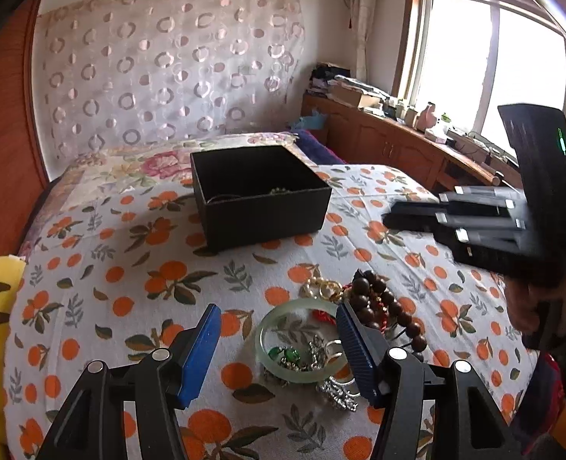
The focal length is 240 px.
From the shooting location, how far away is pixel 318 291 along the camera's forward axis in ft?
0.666

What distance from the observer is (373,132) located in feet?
4.910

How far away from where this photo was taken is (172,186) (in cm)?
31.3

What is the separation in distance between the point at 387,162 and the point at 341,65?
4.061 feet

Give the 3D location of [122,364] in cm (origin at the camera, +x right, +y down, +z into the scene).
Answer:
(-11.8, 9.6, 12.3)

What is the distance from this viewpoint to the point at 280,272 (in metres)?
0.216

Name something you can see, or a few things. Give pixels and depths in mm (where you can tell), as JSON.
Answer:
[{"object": "pale green bangle", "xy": [299, 342]}, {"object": "bed", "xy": [164, 279], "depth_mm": 192}, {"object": "black box", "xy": [258, 196]}]

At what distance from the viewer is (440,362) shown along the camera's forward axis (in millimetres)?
150

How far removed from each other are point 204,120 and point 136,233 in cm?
194.9

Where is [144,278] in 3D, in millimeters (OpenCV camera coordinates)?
(-127, 42, 188)

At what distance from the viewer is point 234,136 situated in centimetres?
130.2

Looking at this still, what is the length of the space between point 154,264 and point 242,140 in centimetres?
119.0

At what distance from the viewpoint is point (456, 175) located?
1.043m

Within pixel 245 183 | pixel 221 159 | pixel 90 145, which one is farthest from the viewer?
pixel 90 145

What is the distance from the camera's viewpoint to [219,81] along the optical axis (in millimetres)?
1677

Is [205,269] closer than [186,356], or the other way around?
[186,356]

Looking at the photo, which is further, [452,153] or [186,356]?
[452,153]

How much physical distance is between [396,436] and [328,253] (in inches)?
8.29
